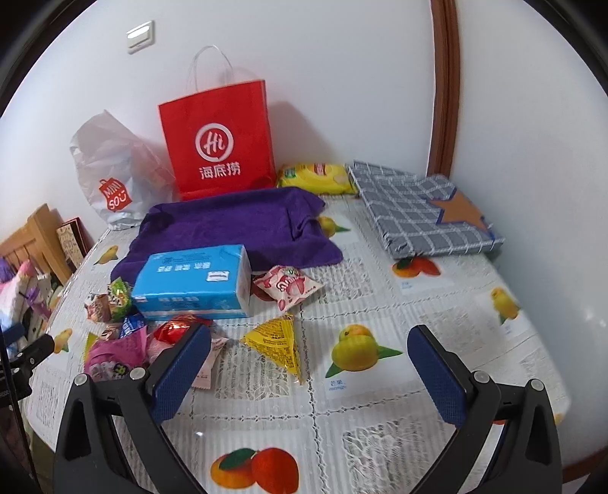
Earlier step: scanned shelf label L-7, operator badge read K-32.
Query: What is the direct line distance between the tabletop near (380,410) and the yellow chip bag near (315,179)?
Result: 459 millimeters.
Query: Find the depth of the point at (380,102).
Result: 483 millimeters.
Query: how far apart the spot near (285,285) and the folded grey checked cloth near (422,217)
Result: 293 millimeters.
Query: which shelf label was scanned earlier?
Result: The shelf label scanned was L-7.
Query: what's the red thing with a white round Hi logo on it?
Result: It's a red shopping bag with a thin carry handle.
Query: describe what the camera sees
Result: A gripper is facing a table with a fruit-print cover, holding snack packets, a blue box, purple cloth, folded checked fabric and some bags against a white wall.
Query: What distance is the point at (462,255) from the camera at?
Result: 347 millimeters.
